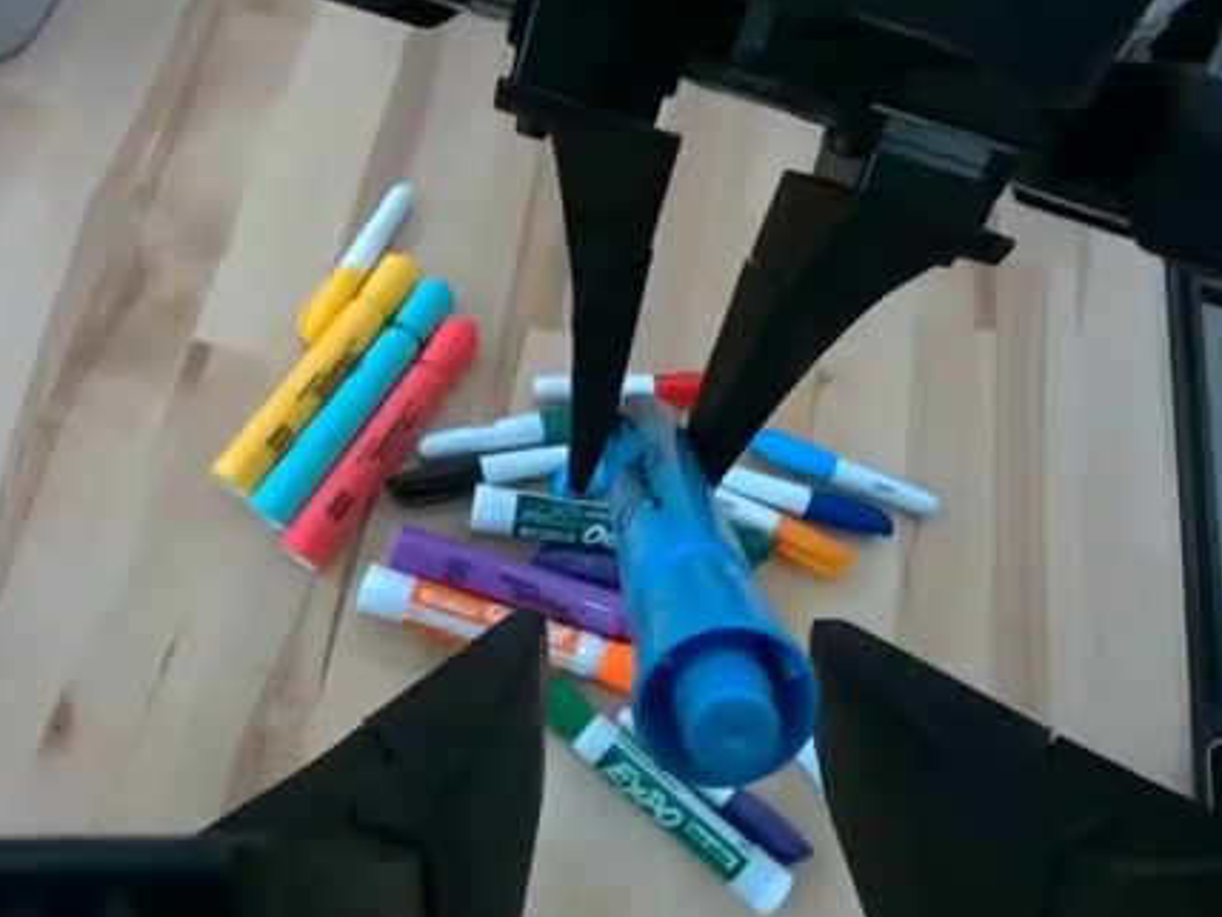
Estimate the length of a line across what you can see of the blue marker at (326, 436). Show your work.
Actual size ≈ 12.1 cm
Edge pixels: (263, 519), (445, 284)
Size in pixels = sqrt((445 - 263)^2 + (519 - 284)^2) = 297 px
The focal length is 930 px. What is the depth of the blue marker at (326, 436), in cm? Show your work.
Distance = focal length * actual size / size in pixels = 930 * 12.1 / 297 = 37.9 cm
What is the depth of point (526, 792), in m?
0.099
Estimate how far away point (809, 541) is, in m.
0.380
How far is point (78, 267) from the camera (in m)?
0.374
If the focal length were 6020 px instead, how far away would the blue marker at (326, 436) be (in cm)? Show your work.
Distance = focal length * actual size / size in pixels = 6020 * 12.1 / 297 = 245.3 cm
